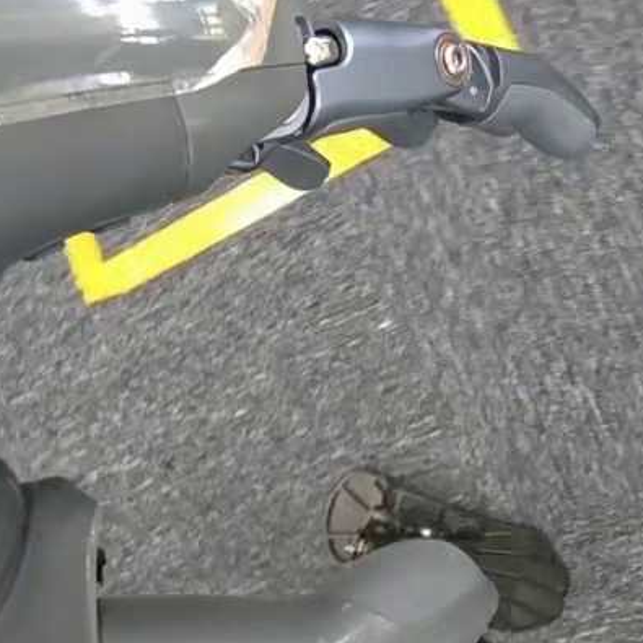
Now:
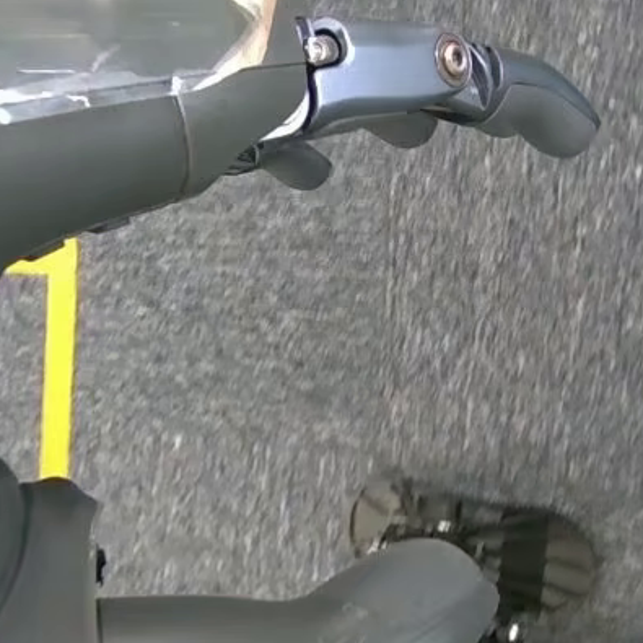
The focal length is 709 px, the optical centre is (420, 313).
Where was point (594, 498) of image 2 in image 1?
[573, 520]
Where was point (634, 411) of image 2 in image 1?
[618, 436]
